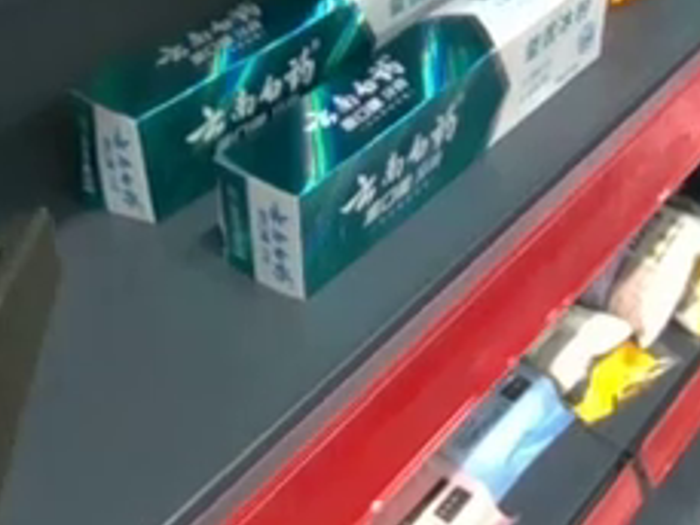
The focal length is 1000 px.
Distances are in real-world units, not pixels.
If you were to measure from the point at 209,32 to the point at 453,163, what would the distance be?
0.111 m

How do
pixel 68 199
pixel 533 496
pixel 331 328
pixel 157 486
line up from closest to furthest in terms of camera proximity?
pixel 157 486 < pixel 331 328 < pixel 68 199 < pixel 533 496

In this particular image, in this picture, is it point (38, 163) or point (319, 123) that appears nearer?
point (319, 123)

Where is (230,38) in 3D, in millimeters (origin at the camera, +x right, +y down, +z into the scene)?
(-47, -89, 400)

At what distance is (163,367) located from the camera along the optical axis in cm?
33.7

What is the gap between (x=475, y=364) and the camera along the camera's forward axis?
14.46 inches

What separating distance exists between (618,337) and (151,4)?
0.514 meters

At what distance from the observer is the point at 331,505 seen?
0.323 meters

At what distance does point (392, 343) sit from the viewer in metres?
0.344

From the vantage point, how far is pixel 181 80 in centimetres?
38.0

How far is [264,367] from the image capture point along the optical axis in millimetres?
335

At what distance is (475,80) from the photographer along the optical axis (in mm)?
386

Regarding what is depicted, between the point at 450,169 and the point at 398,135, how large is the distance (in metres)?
0.048

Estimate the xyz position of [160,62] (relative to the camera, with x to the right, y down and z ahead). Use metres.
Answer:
(-0.073, -0.077, 0.388)

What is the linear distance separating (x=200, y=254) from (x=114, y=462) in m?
0.098

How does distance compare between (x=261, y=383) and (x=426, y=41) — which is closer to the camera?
(x=261, y=383)

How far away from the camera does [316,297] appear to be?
0.358m
